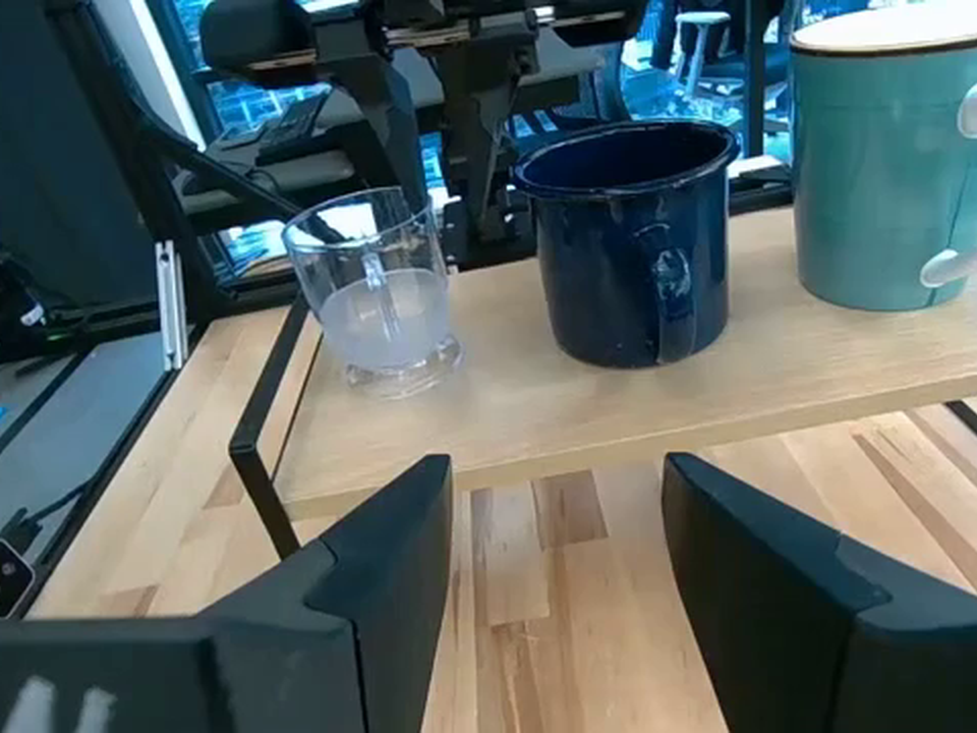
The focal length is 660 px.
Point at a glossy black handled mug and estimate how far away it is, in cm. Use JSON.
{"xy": [650, 247], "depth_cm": 26.7}
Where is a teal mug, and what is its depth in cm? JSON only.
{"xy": [912, 72], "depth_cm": 24.7}
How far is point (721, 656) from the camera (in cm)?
8.4
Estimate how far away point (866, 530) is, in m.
0.391
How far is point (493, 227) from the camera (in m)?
0.784
